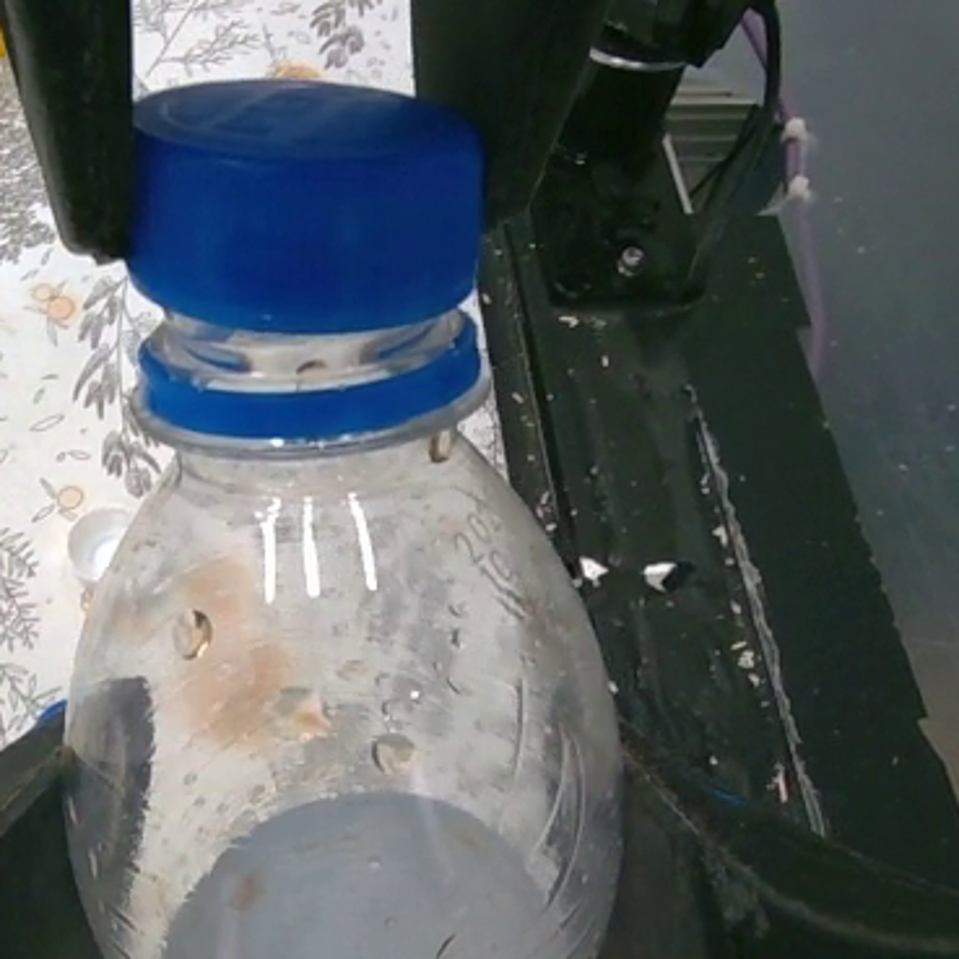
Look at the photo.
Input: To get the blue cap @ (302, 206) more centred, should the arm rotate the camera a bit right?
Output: no
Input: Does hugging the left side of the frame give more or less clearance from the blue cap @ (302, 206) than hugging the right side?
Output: less
